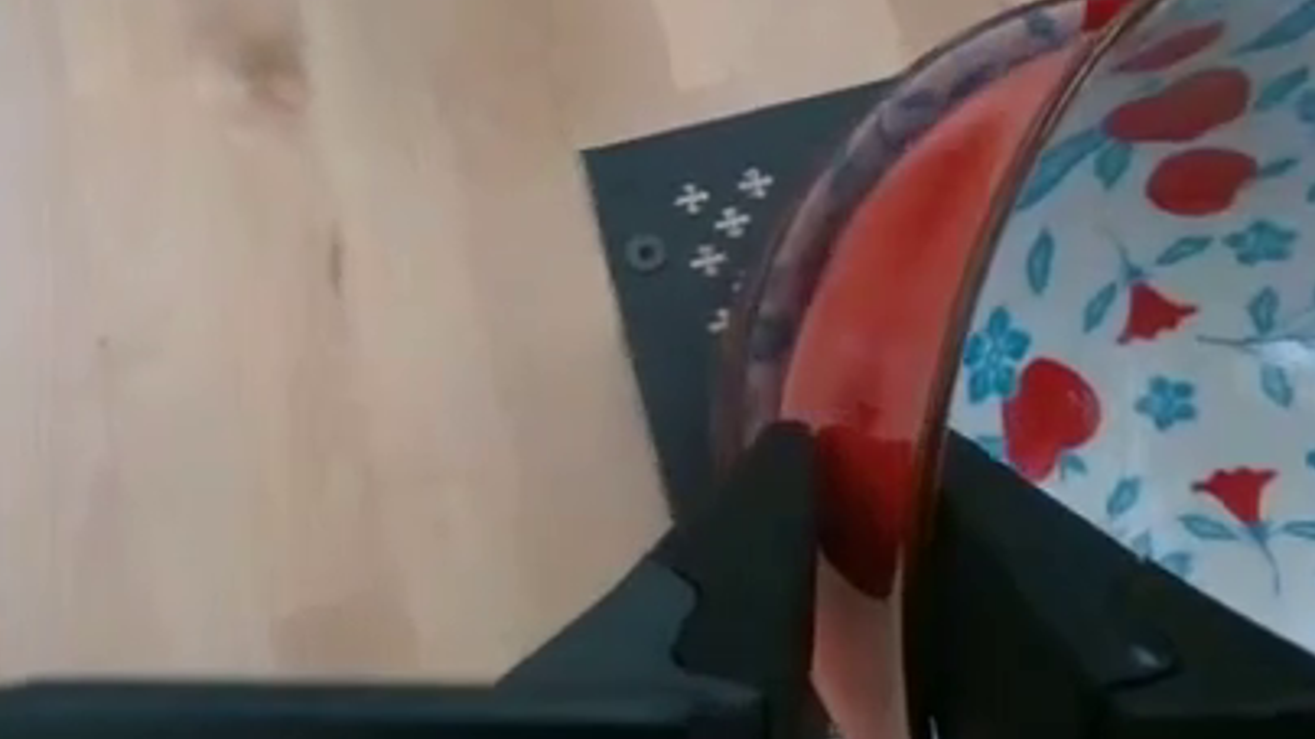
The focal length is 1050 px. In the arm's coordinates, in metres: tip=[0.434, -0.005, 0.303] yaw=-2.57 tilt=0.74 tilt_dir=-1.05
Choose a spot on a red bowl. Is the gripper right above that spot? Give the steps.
Red bowl: pixel (860, 353)
Going straight down, the gripper lands at: (850, 496)
Offset right in the image ≈ 0.000 m
Offset up in the image ≈ 0.012 m
Image right, in the arm's axes = (cos(yaw), sin(yaw)) = (cos(-2.57), sin(-2.57)) = (-0.841, -0.541)
Image up, in the arm's axes = (-sin(yaw), cos(yaw)) = (0.541, -0.841)
Move = offset right · image right + offset up · image up = 0.000 · (-0.841, -0.541) + 0.012 · (0.541, -0.841) = (0.006, -0.010) m
New position = tip + move = (0.434, -0.005) + (0.006, -0.010) = (0.440, -0.015) m
Length of the move = √(0.006² + (-0.010)²) = 0.012 m
Lined up (within 0.02 m)? 0.012 < 0.02, so yes
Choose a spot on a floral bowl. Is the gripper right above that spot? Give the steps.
Floral bowl: pixel (1238, 291)
Going straight down, the gripper lands at: (850, 496)
Offset right in the image ≈ 0.069 m
Offset up in the image ≈ 0.042 m
Image right, in the arm's axes = (cos(yaw), sin(yaw)) = (cos(-2.57), sin(-2.57)) = (-0.841, -0.541)
Image up, in the arm's axes = (-sin(yaw), cos(yaw)) = (0.541, -0.841)
Move = offset right · image right + offset up · image up = 0.069 · (-0.841, -0.541) + 0.042 · (0.541, -0.841) = (-0.035, -0.073) m
New position = tip + move = (0.434, -0.005) + (-0.035, -0.073) = (0.399, -0.078) m
Length of the move = √((-0.035)² + (-0.073)²) = 0.081 m
Lined up (within 0.02 m)? 0.081 ≥ 0.02, so no
